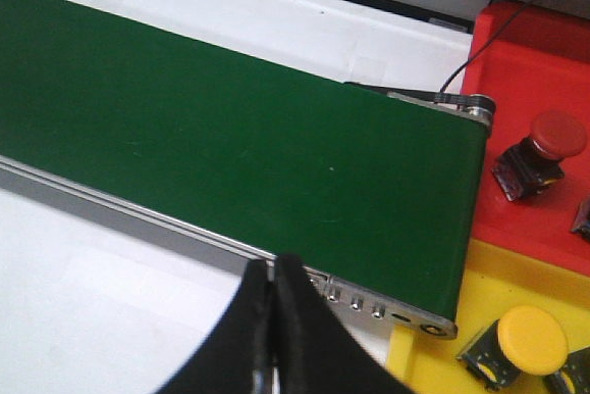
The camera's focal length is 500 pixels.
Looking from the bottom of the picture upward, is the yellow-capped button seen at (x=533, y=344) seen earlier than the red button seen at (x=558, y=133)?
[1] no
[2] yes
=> [2]
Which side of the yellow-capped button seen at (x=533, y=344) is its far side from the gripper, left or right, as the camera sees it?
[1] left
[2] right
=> [2]
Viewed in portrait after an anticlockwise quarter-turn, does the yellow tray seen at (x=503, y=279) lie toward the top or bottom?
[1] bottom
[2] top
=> [2]
